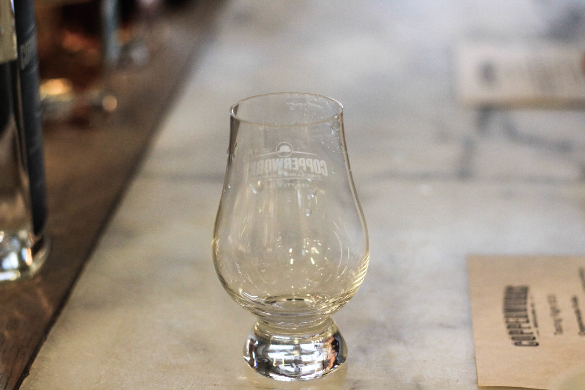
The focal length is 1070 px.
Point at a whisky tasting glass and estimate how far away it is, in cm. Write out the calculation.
Pixel: (290, 231)
Edge pixels: (283, 93), (297, 379)
Apparent span = sqrt((297 - 283)^2 + (379 - 93)^2) = 286 px
Physical span ≈ 11.8 cm
Distance = focal length * physical span / apparent span = 1070 * 11.8 / 286 = 44.1 cm
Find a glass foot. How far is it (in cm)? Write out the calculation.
Pixel: (294, 350)
Edge pixels: (244, 352), (346, 350)
Apparent span = sqrt((346 - 244)^2 + (352 - 350)^2) = 102 px
Physical span ≈ 4.3 cm
Distance = focal length * physical span / apparent span = 1070 * 4.3 / 102 = 45.1 cm
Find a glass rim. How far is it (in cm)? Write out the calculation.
Pixel: (288, 93)
Edge pixels: (229, 110), (343, 108)
Apparent span = sqrt((343 - 229)^2 + (110 - 108)^2) = 114 px
Physical span ≈ 4.6 cm
Distance = focal length * physical span / apparent span = 1070 * 4.6 / 114 = 43.2 cm
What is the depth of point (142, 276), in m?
0.545
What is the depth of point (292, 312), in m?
0.437
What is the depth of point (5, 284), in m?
0.529
